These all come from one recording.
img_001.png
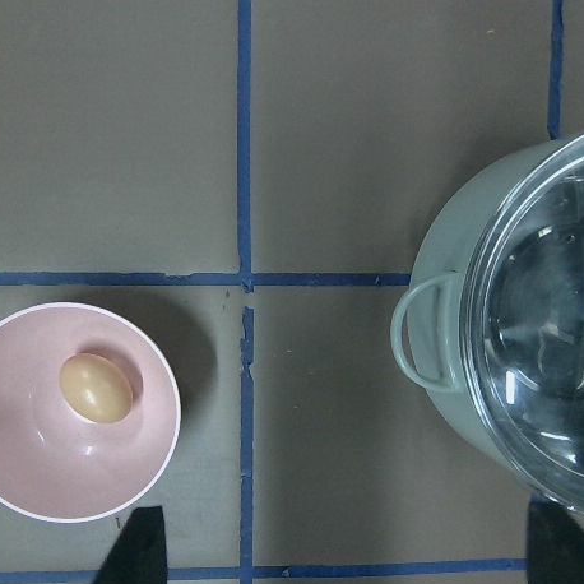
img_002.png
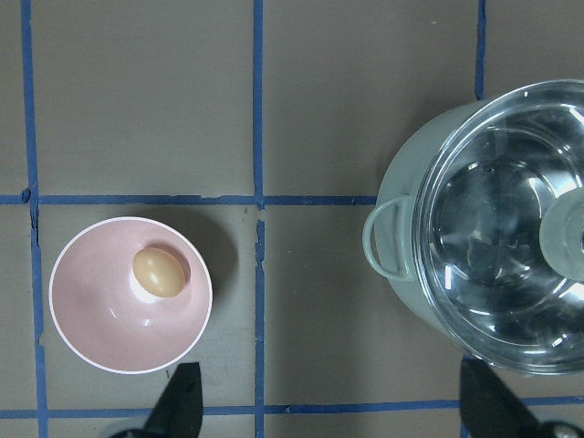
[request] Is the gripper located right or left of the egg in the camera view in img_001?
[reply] right
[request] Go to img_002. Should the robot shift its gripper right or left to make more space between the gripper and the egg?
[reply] right
